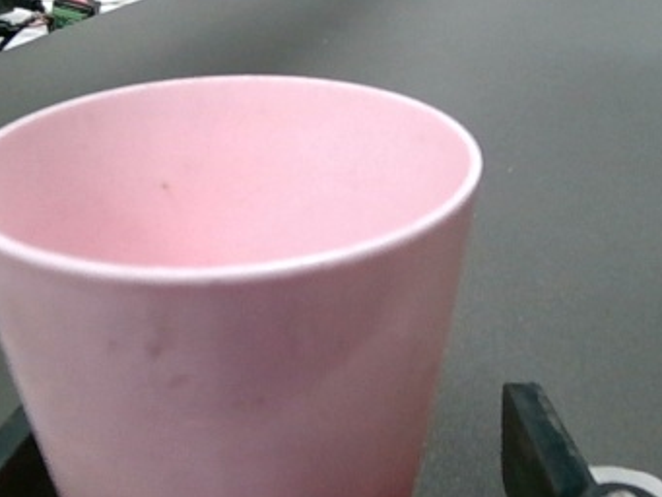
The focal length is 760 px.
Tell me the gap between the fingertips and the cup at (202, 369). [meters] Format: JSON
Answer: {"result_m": 0.092}
